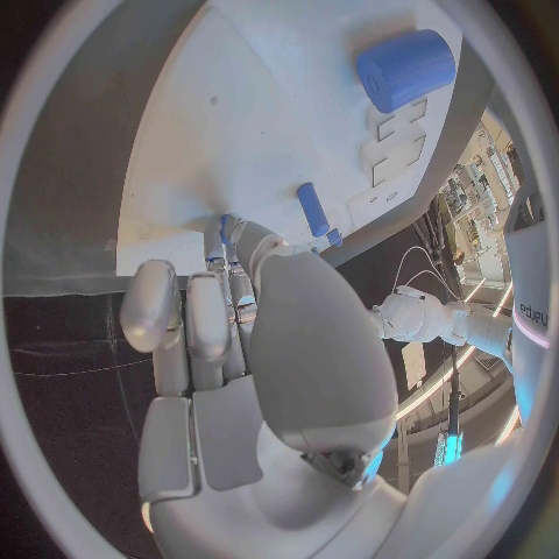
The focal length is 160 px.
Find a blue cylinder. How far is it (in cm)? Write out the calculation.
Position in the image: (313, 210)
Opposite edges: (303, 184), (322, 234)
Apparent size = √((322 - 303)² + (234 - 184)²) = 53 px
Real size ≈ 4.0 cm
Depth = focal length × real size / apparent size = 160 × 4.0 / 53 = 12.1 cm
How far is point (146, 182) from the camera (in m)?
0.072
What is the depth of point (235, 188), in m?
0.114
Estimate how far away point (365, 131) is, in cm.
10.0
